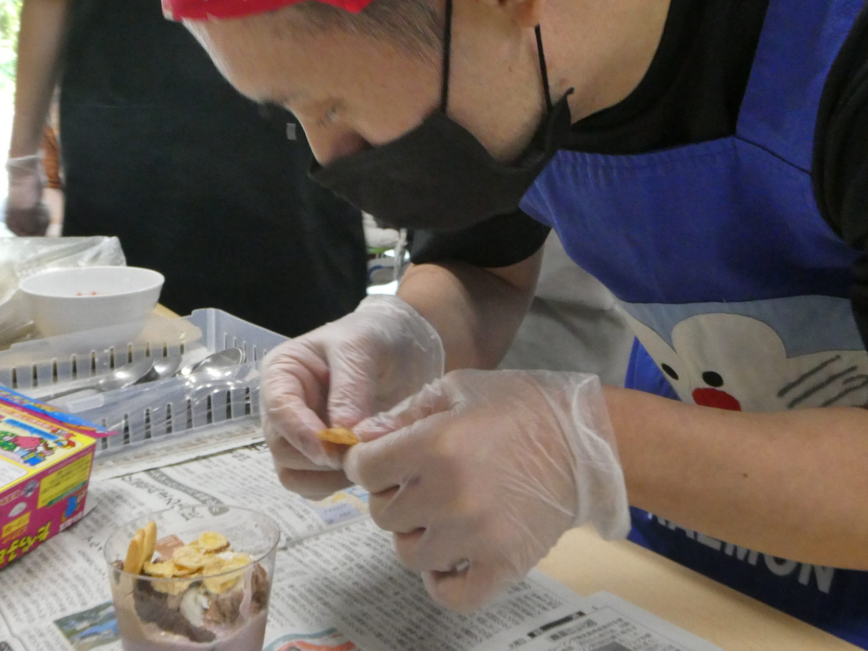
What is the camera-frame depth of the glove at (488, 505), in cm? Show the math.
Edge pixels: (373, 518), (606, 405)
True size parallel to the image plane ~ 11.7 cm
Size in the image = sqrt((606 - 373)**2 + (518 - 405)**2) = 259 px
Focal length ~ 1060 px
Depth = focal length * true size / size in the image = 1060 * 11.7 / 259 = 47.9 cm
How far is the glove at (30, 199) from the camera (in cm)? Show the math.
Edge pixels: (19, 156), (30, 236)
True size parallel to the image plane ~ 9.2 cm
Size in the image = sqrt((30 - 19)**2 + (236 - 156)**2) = 81 px
Depth = focal length * true size / size in the image = 1060 * 9.2 / 81 = 120.4 cm
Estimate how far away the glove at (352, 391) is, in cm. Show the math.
Edge pixels: (418, 312), (279, 478)
True size parallel to the image plane ~ 10.8 cm
Size in the image = sqrt((418 - 279)**2 + (478 - 312)**2) = 217 px
Depth = focal length * true size / size in the image = 1060 * 10.8 / 217 = 52.8 cm
